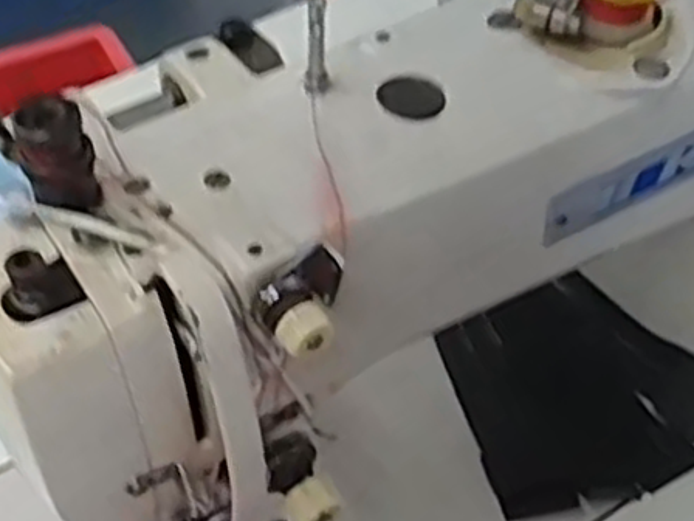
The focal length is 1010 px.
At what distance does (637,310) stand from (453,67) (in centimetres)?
24.2

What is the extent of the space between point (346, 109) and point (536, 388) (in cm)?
25.7

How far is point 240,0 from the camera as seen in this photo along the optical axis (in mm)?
2086

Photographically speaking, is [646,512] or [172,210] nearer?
[172,210]

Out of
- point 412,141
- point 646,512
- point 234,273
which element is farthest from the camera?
point 646,512

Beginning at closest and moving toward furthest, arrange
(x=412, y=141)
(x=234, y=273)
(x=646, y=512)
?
(x=234, y=273)
(x=412, y=141)
(x=646, y=512)

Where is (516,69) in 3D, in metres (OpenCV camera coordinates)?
(0.054, -0.060, 0.326)

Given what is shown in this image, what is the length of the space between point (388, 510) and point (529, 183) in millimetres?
194

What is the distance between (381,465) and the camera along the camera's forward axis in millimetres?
464

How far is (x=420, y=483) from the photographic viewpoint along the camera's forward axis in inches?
18.23

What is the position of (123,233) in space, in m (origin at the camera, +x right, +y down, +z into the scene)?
(-0.060, -0.007, 0.269)

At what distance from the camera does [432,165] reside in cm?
30.7

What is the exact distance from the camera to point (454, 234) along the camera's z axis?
31.8 cm

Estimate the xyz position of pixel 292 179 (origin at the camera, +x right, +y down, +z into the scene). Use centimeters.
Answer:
(-1.6, -2.3, 29.1)

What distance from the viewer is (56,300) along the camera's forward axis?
0.260 metres

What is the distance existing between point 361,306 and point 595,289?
0.256m

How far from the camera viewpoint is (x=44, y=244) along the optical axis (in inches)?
10.66

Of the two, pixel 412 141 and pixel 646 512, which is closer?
pixel 412 141

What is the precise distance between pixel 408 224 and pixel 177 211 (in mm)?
71

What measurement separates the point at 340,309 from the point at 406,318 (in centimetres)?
2.9

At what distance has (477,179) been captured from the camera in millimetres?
312

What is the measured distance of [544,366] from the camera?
52.3cm
